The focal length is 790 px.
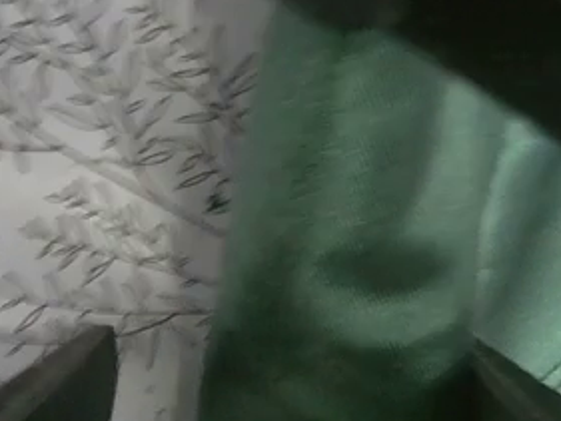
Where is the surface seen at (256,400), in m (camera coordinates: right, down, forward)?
(-0.004, 0.031, 0.127)

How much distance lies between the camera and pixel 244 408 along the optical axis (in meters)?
0.128

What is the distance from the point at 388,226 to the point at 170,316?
0.185 ft

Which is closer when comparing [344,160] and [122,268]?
[344,160]

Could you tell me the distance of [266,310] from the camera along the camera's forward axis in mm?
121

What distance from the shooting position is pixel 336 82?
0.108 metres

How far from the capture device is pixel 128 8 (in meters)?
0.132

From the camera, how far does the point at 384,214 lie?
11.4 centimetres

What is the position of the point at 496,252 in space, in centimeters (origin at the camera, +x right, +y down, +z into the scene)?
(4.4, 0.9, 15.9)

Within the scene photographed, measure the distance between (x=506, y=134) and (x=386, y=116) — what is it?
46mm

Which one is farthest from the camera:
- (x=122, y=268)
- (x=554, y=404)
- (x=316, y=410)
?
(x=122, y=268)

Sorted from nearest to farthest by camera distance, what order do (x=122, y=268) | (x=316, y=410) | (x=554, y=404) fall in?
(x=554, y=404), (x=316, y=410), (x=122, y=268)

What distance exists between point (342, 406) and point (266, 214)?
33 mm

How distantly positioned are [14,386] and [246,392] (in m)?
0.037

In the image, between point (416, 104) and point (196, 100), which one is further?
point (196, 100)

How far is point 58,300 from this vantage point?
14.7 cm

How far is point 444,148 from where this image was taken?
114 mm

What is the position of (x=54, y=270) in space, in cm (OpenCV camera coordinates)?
(-4.2, 1.1, 14.5)

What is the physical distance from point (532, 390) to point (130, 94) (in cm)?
8.1

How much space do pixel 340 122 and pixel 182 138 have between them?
0.041 metres

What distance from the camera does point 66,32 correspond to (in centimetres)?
13.1

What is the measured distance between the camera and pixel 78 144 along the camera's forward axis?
0.138 m

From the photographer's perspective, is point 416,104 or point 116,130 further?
point 116,130
